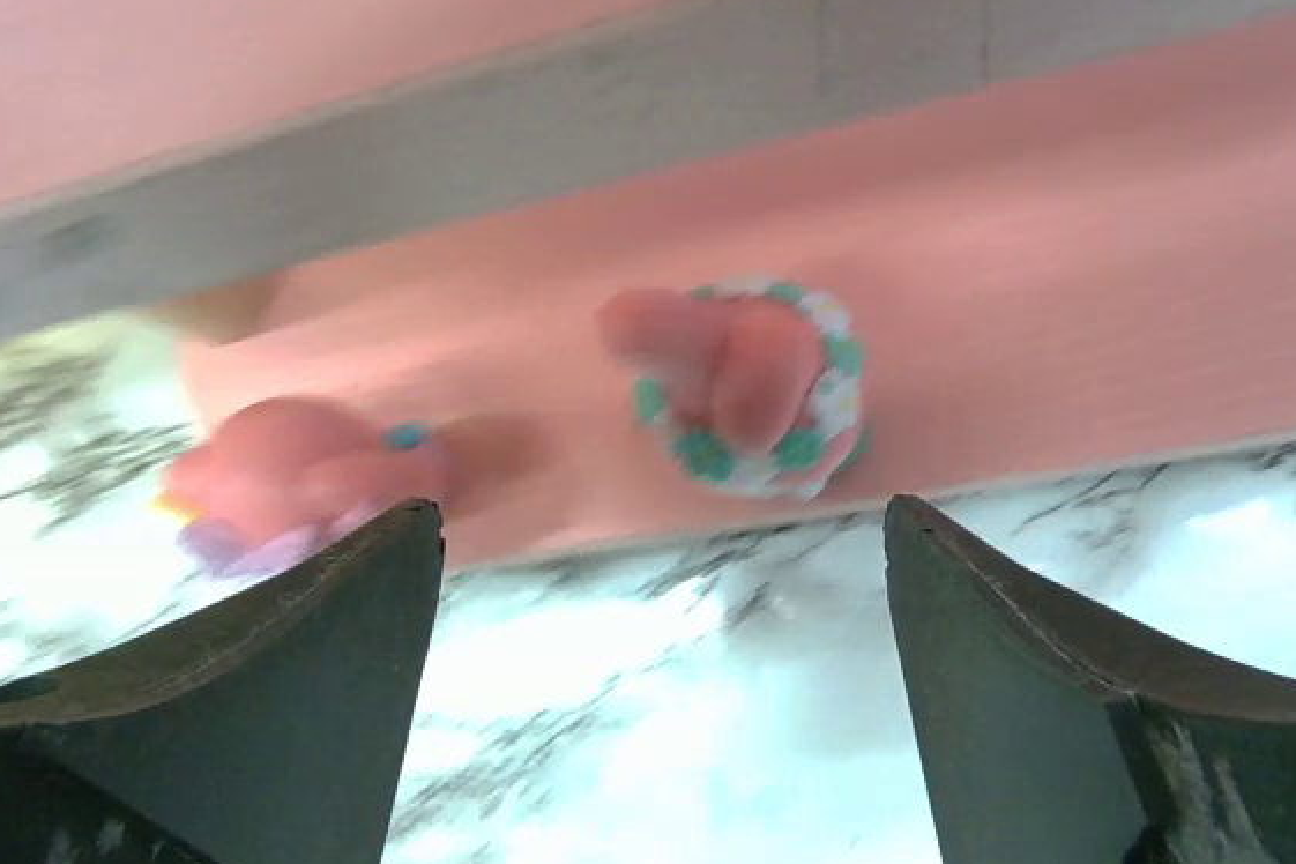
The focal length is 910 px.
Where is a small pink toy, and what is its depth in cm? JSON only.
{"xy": [292, 472], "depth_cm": 18.2}
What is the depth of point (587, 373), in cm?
22.9
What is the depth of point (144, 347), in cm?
31.1
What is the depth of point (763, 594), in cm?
23.2
